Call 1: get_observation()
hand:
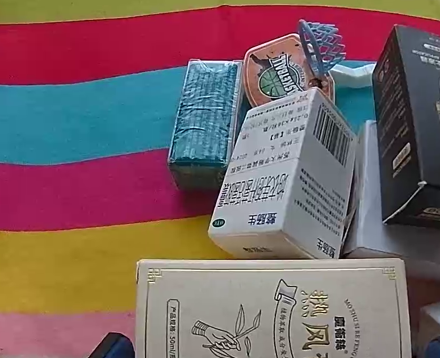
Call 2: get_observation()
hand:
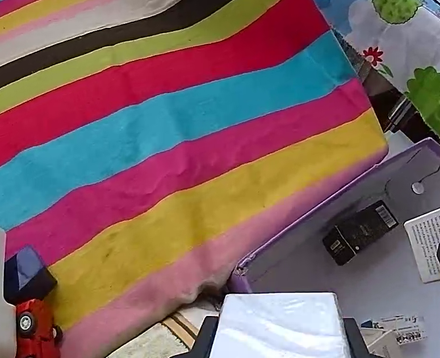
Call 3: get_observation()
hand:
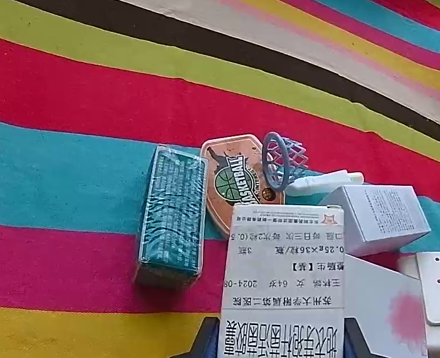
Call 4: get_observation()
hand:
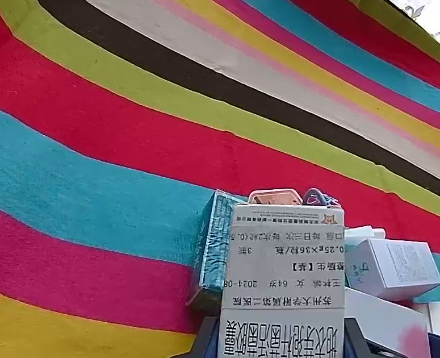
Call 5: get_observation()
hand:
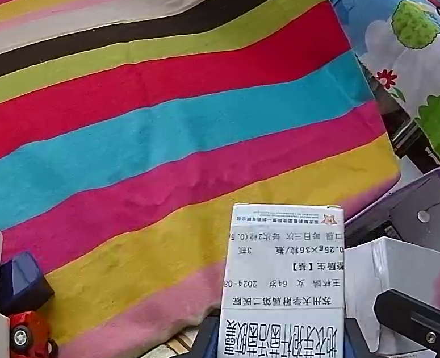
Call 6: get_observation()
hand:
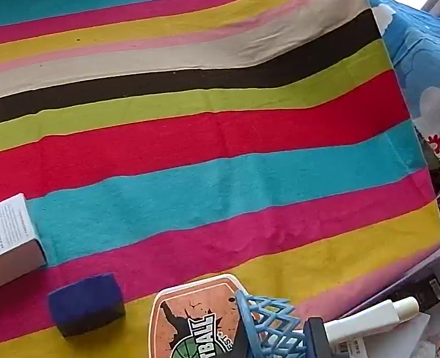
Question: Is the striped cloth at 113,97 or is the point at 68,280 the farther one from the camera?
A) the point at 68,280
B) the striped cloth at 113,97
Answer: B

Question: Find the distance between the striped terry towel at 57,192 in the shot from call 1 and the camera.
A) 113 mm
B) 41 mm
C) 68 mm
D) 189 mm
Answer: D

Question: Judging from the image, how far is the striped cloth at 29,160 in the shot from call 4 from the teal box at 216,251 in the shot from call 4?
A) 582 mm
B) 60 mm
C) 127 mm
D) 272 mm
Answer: C

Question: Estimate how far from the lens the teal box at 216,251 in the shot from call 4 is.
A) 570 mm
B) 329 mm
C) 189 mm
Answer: C

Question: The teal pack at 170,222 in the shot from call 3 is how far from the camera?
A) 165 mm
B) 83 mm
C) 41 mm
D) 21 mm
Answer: A

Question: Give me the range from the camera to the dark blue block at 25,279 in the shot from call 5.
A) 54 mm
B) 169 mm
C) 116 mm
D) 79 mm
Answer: B

